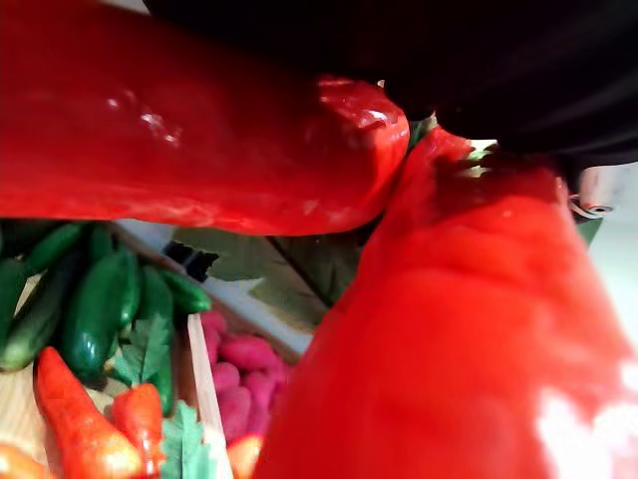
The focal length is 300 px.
Question: Is the spot at pixel 542,282 more distant from the camera than 0.023 meters?
(A) Yes
(B) No
Answer: (A) Yes

Question: Can you measure the spot at pixel 607,137 to the spot at pixel 209,190?
(A) 0.099 meters
(B) 0.190 meters
(C) 0.052 meters
Answer: (A) 0.099 meters

Question: How far away does the spot at pixel 209,190 sit from the point where this was shot?
(A) 0.088 meters
(B) 0.180 meters
(C) 0.043 meters
(D) 0.367 meters
Answer: (A) 0.088 meters

Question: Please report the distance between the lens and the spot at pixel 607,137.
(A) 0.016 meters
(B) 0.067 meters
(C) 0.032 meters
(D) 0.139 meters
Answer: (B) 0.067 meters

Question: How far is the spot at pixel 529,245 from where the picture was taken?
(A) 0.063 meters
(B) 0.108 meters
Answer: (A) 0.063 meters

Question: How far is it from the spot at pixel 363,416 over to the spot at pixel 542,282?
(A) 0.203 meters
(B) 0.437 meters
(C) 0.044 meters
(D) 0.094 meters
Answer: (C) 0.044 meters

Question: is the spot at pixel 363,416 further away than 0.03 meters from cam
(A) No
(B) Yes
Answer: (B) Yes

